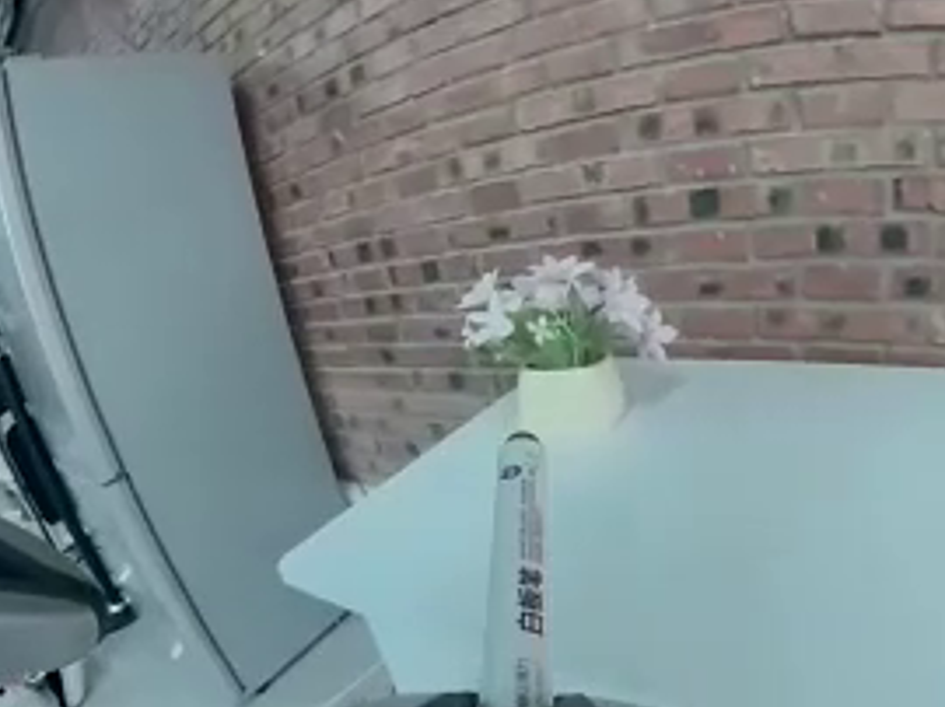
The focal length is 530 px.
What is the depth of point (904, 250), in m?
0.604
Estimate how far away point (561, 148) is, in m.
0.797
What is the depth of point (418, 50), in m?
0.837
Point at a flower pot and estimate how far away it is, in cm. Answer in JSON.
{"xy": [561, 404], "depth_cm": 60.9}
